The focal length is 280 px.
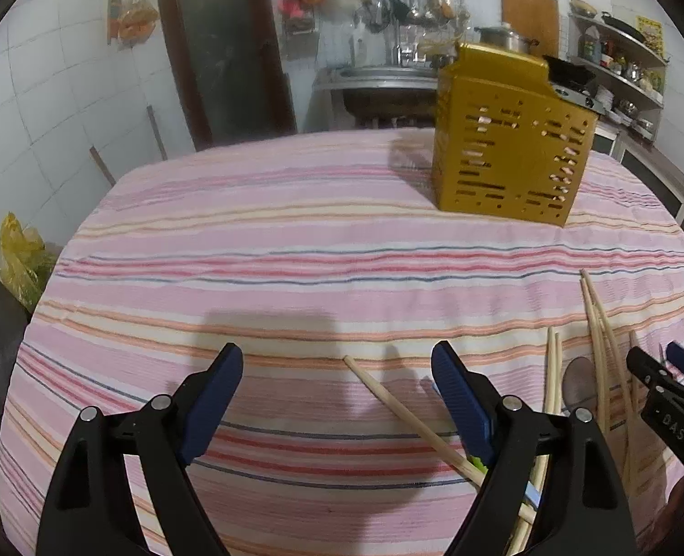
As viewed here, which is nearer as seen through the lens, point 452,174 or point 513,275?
point 513,275

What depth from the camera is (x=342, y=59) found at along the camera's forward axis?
1119 mm

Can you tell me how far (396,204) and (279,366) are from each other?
0.591 ft

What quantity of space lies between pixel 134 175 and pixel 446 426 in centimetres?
57.8

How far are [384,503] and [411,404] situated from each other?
0.191 feet

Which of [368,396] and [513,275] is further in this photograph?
[513,275]

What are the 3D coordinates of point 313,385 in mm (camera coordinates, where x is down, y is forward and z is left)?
(62, 152, 16)

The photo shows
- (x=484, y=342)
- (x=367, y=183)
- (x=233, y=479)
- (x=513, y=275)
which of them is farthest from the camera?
(x=367, y=183)

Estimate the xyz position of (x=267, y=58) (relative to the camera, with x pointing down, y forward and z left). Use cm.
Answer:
(-115.4, 110.1, 38.7)

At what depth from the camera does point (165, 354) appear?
16.5cm

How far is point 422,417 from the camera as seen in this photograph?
0.442ft

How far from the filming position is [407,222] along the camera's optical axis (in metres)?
0.24

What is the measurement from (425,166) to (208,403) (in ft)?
1.05

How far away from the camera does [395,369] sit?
0.509ft

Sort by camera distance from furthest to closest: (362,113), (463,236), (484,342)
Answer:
(362,113) → (463,236) → (484,342)

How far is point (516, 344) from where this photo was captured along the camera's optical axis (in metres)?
0.15

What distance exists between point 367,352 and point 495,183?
190 millimetres

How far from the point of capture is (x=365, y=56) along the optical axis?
1.06 metres

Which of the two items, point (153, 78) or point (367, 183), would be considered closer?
point (367, 183)

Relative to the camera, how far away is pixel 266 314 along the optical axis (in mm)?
187

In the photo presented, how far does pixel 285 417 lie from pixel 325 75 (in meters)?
1.19

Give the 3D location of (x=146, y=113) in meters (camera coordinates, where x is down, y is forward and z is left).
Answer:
(-0.988, 1.163, 1.178)

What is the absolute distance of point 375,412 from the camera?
0.458 feet
